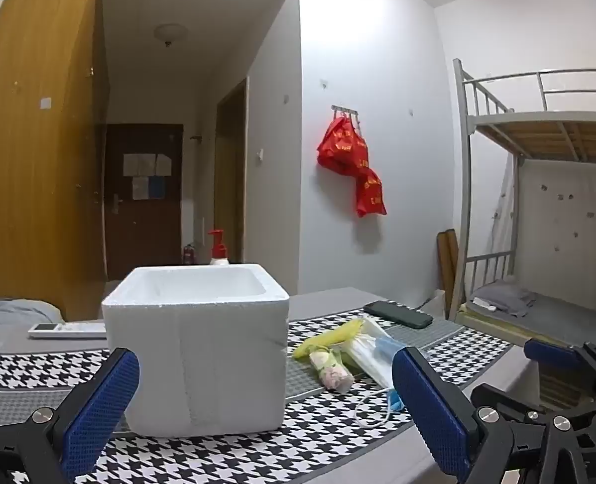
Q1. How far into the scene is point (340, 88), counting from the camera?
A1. about 1.73 meters

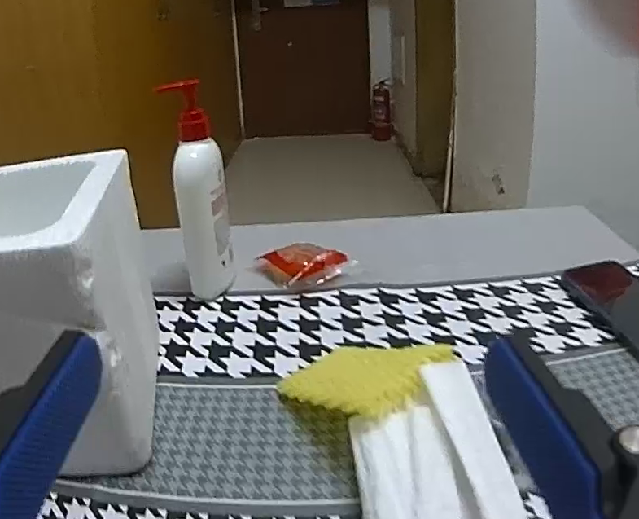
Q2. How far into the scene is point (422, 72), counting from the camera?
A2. about 2.69 meters

